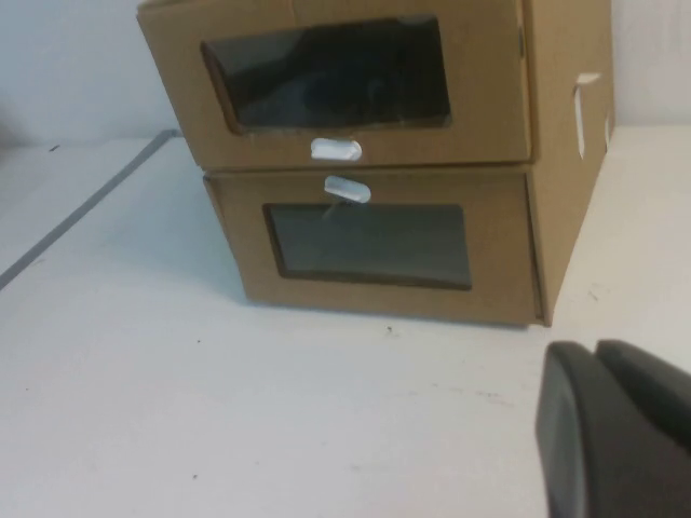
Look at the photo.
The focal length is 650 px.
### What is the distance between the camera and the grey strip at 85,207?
~1.011 m.

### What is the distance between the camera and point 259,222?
~0.570 m.

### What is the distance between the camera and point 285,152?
~0.502 m.

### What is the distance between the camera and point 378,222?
~0.529 m.

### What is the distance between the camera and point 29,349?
~0.693 m.

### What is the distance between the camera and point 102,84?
~1.204 m.

